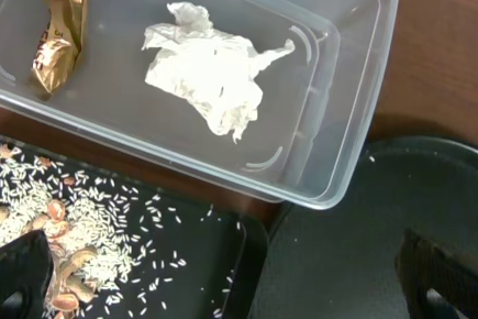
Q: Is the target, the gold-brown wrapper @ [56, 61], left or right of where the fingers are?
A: left
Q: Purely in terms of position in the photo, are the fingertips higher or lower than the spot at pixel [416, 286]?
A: higher
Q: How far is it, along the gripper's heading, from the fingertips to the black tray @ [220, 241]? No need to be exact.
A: 17 centimetres
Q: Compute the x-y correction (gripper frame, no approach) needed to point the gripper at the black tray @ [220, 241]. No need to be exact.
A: left: 1 centimetre and down: 17 centimetres
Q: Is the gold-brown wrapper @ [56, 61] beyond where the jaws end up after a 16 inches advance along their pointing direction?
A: no
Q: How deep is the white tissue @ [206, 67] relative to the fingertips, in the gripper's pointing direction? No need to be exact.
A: 22 centimetres
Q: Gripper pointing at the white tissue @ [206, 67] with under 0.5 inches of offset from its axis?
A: no
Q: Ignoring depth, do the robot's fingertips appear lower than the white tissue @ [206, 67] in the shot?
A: yes
